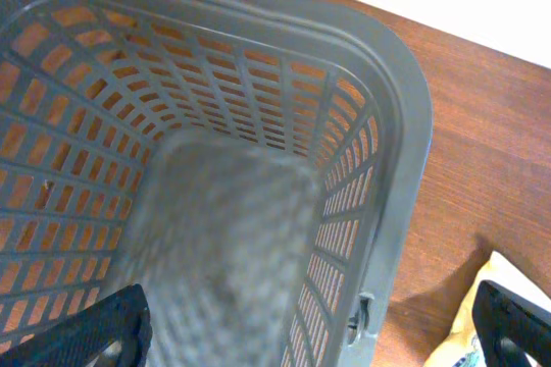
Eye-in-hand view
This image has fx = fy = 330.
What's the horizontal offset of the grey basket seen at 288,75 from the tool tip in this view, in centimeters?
From here, 1.8 centimeters left.
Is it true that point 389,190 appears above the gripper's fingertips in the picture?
Yes.
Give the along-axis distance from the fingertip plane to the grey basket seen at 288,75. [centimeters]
About 18.3 centimeters.
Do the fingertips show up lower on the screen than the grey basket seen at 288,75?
Yes.
